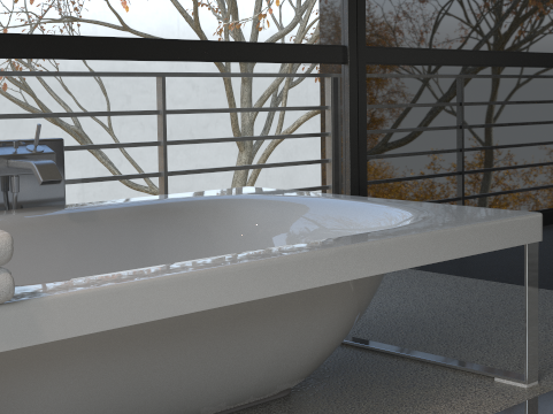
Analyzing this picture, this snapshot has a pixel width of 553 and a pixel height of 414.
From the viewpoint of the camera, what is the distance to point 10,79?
17.8 m

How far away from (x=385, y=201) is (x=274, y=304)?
0.85 m

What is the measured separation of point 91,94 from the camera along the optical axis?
18.7ft

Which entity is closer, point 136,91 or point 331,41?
point 136,91

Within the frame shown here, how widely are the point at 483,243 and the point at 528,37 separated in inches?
71.2

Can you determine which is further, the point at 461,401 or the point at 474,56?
the point at 474,56

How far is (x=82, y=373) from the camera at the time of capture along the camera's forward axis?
88.2 inches

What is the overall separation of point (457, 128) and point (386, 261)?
88.4 inches

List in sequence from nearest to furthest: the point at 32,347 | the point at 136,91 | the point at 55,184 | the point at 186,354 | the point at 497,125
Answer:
the point at 32,347
the point at 186,354
the point at 55,184
the point at 497,125
the point at 136,91

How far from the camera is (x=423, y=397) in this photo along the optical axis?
2870 mm

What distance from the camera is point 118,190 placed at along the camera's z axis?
5.82 metres

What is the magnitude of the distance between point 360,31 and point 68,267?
2343mm

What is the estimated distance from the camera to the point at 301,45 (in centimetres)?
481

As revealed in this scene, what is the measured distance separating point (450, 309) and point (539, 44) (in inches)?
47.2

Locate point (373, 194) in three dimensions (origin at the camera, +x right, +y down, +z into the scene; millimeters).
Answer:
(477, -59, 5028)

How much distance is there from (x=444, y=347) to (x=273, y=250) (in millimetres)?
1258

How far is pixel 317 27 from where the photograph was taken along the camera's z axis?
20.9 meters

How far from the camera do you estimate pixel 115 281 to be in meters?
2.01

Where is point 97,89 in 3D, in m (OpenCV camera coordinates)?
(-0.97, -0.65, 5.71)

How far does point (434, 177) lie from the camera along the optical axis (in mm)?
4718

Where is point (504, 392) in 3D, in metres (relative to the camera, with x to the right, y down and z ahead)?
(0.65, 0.53, 2.88)

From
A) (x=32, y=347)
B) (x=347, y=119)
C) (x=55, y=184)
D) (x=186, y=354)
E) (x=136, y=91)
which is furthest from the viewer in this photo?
(x=136, y=91)

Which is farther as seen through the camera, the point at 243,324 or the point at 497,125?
the point at 497,125
